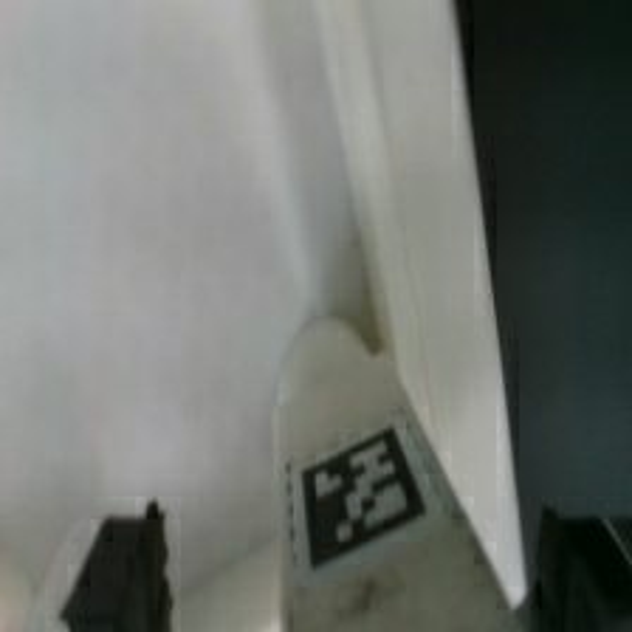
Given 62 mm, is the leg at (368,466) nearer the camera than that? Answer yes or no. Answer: No
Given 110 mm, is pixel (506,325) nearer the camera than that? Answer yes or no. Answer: No
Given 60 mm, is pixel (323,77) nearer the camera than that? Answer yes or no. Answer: No
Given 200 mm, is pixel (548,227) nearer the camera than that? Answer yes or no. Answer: Yes
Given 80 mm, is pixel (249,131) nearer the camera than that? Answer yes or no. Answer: No
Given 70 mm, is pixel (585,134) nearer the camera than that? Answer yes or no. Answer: No
